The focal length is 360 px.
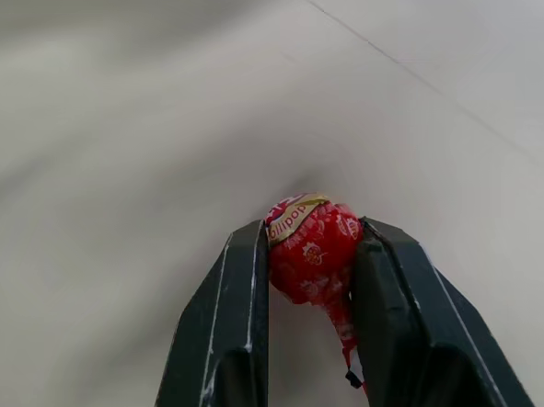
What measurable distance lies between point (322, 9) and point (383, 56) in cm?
3.6

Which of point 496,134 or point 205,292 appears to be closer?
point 205,292

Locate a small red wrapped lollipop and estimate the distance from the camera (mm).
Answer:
[308,253], 82 mm

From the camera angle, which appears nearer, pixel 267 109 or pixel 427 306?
pixel 427 306

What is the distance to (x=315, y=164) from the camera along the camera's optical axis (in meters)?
0.12

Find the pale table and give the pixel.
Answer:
(123, 120)

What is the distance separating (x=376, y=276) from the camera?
0.07m

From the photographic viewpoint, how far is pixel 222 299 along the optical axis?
0.212 ft

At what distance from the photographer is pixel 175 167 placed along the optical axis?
11.5 cm

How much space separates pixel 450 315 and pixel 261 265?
0.04 m

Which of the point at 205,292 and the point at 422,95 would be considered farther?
the point at 422,95

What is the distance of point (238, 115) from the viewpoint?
5.06 inches

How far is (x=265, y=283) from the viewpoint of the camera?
2.95 inches

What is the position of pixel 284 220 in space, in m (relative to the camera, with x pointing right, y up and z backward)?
(0.003, -0.004, -0.087)

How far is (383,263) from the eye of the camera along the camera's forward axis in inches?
2.77

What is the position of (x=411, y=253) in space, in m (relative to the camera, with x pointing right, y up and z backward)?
(0.028, -0.010, -0.071)

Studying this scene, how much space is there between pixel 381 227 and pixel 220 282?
3.9 cm

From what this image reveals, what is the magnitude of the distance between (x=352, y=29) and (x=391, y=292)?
0.13m

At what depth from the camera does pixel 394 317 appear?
0.06 m
